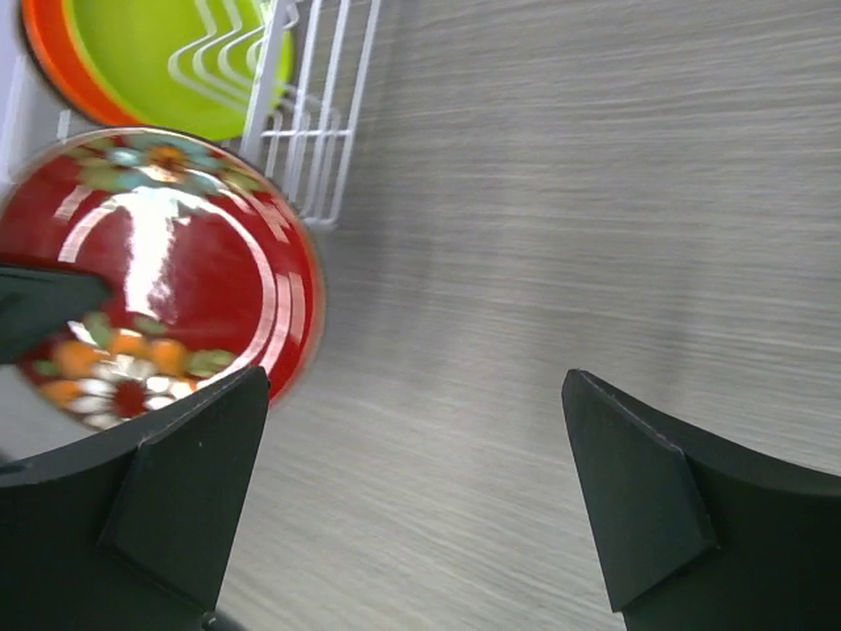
Input: Which half of the frame is the better place to drop a tool that must not touch the part of the orange plate near 45,25, left or right?
Output: right
Input: Which side edge, right or left, could the lime green plate near 126,40 reach only after the longer sideways trip?
Output: right
